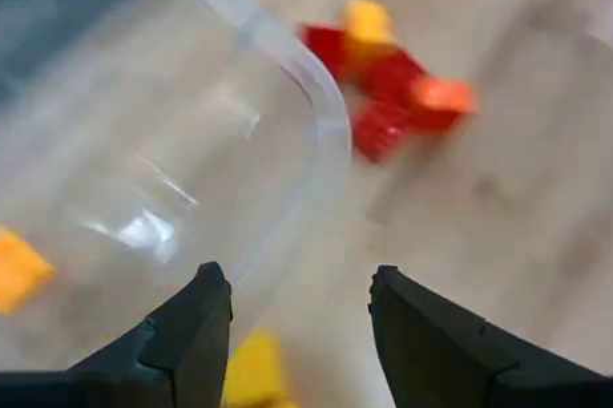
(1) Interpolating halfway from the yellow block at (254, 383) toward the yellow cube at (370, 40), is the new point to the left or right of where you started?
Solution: right
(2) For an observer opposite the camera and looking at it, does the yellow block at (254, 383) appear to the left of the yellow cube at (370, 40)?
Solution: no
